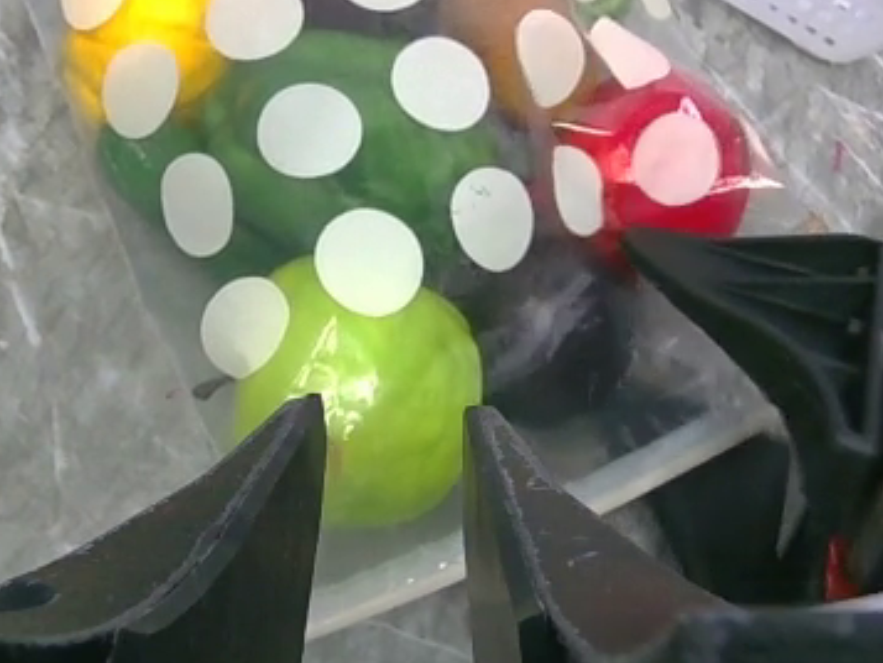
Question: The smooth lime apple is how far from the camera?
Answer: About 0.251 meters.

